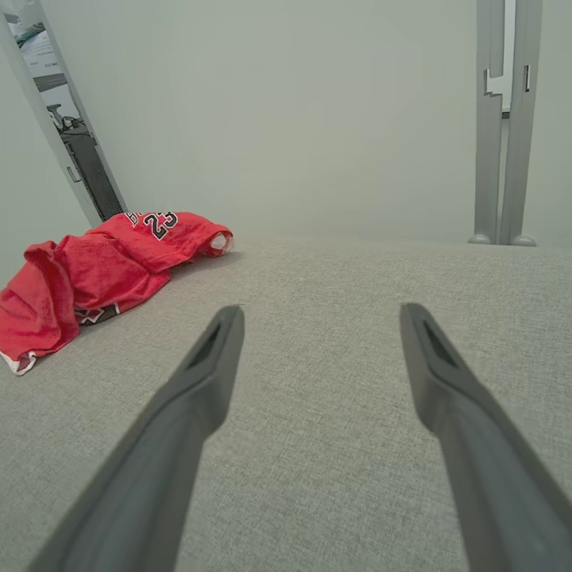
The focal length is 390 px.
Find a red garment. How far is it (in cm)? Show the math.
Location: (86, 276)
Endpoints: (78, 237), (122, 311)
Size in pixels = sqrt((122 - 78)**2 + (311 - 237)**2) = 86 px
Actual size ~ 8.7 cm
Depth = focal length * actual size / size in pixels = 390 * 8.7 / 86 = 39.5 cm
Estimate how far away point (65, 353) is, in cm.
37.1
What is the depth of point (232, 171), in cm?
87.8
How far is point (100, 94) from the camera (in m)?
0.95
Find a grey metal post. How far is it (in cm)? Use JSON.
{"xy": [514, 201], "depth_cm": 62.9}
